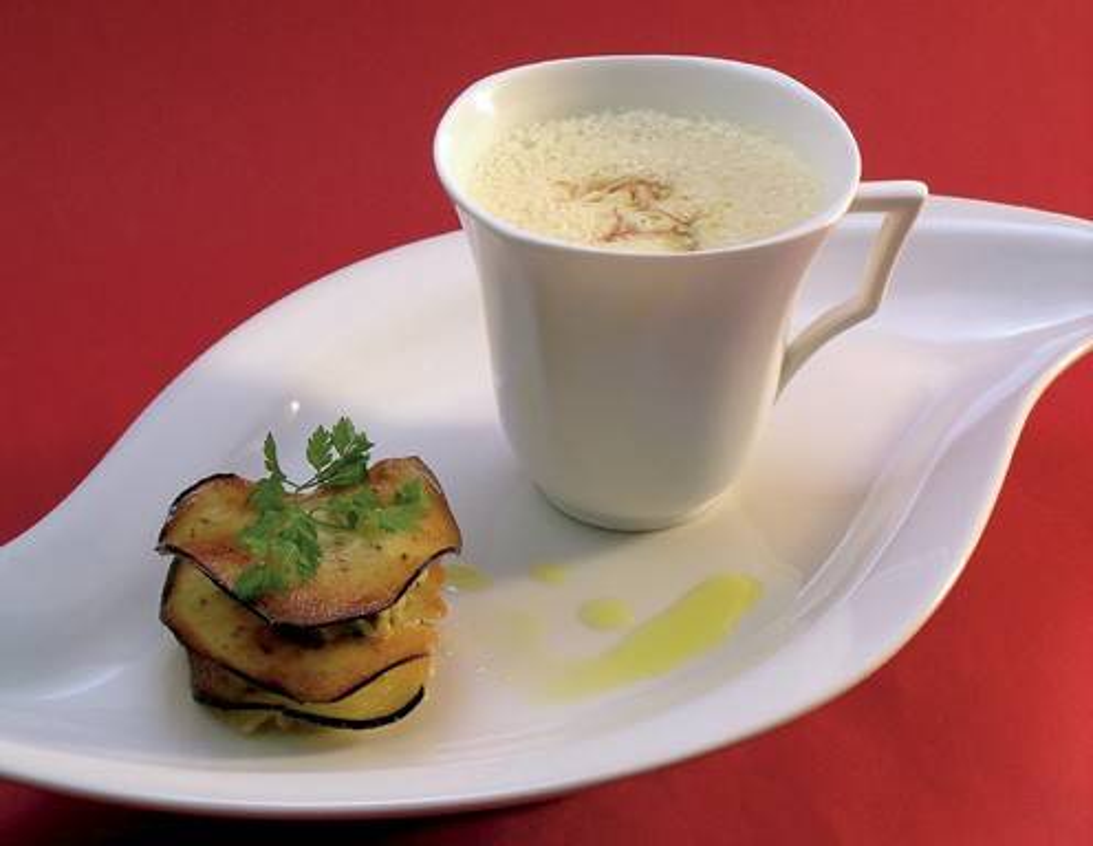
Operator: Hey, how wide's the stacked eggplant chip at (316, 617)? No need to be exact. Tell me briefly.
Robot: Somewhere near 52 mm.
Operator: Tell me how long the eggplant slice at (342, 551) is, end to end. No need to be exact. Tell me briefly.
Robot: Somewhere around 55 mm.
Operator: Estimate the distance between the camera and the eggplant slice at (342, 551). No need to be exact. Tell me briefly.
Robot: Maybe 441 mm.
